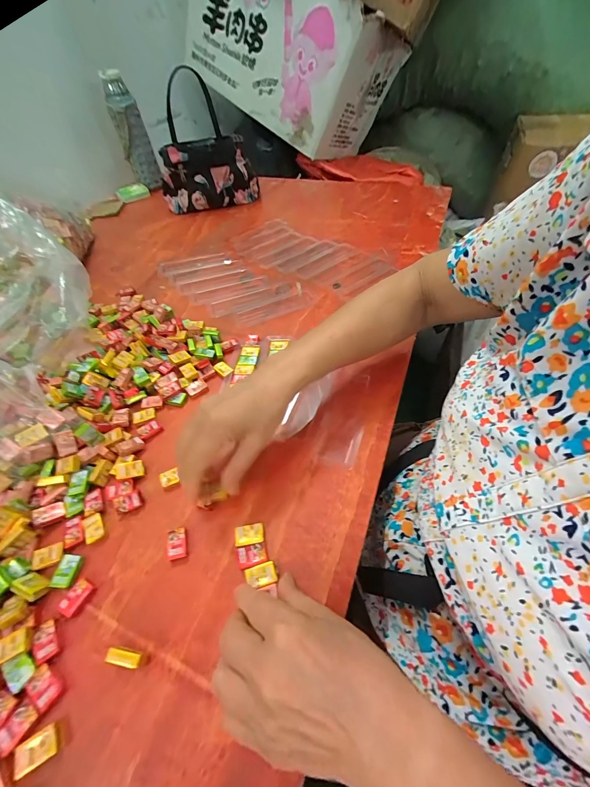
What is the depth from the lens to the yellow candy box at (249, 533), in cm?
28.2
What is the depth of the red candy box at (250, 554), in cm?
27.1
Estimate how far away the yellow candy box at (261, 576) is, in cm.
26.1
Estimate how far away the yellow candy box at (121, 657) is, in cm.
23.0
